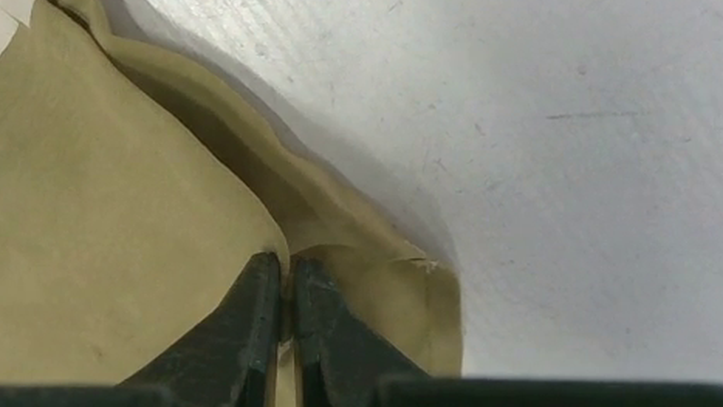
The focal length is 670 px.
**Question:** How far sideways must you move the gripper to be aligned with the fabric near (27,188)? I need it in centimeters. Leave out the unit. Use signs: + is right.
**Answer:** -7.0

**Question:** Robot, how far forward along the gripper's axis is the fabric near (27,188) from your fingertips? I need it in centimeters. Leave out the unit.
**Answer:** 3.5

